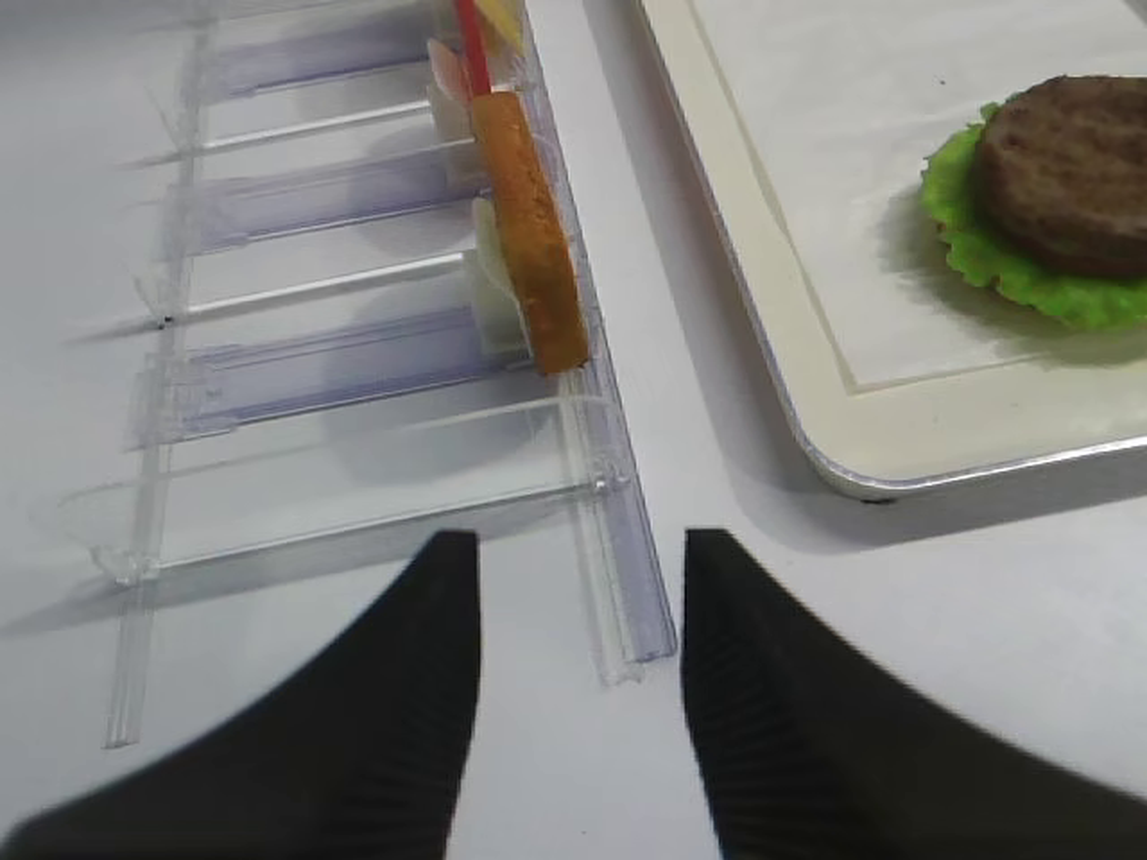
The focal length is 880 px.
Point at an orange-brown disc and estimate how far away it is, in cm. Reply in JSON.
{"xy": [533, 235], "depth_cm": 26.3}
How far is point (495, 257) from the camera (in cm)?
29.2
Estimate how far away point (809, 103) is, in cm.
41.4
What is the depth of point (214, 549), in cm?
31.5
